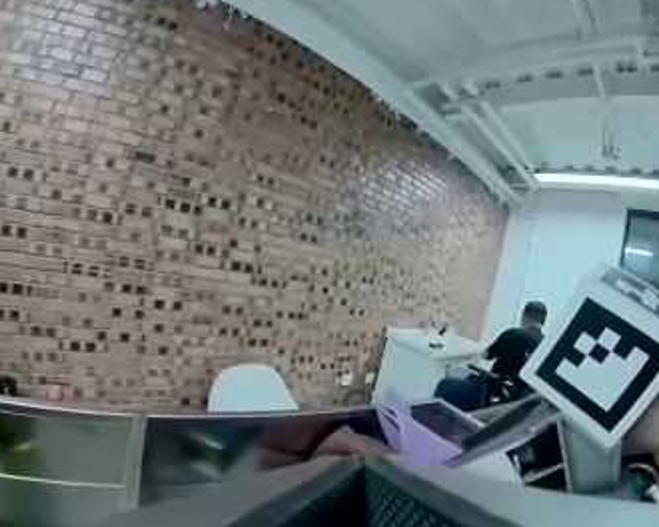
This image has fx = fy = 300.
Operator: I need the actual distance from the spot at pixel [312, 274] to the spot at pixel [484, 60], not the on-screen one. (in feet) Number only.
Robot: 8.7
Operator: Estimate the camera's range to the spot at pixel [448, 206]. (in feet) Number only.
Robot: 12.1
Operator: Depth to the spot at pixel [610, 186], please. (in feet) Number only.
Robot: 10.5
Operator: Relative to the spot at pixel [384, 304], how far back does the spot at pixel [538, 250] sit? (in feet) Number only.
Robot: 3.6
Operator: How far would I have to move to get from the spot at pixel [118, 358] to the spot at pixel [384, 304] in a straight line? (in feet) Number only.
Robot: 8.1
